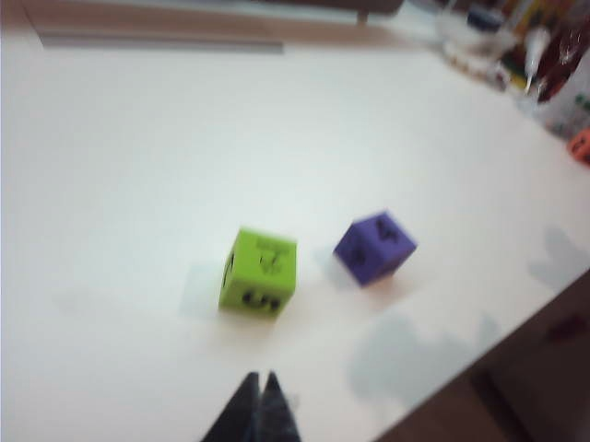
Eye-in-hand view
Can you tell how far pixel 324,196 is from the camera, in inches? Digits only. 19.6
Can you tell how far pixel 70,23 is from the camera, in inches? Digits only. 21.9
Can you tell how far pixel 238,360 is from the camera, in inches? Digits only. 12.7
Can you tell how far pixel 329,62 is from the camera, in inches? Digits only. 30.3
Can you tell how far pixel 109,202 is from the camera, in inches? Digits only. 14.9
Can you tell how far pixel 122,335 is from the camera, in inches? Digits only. 11.9
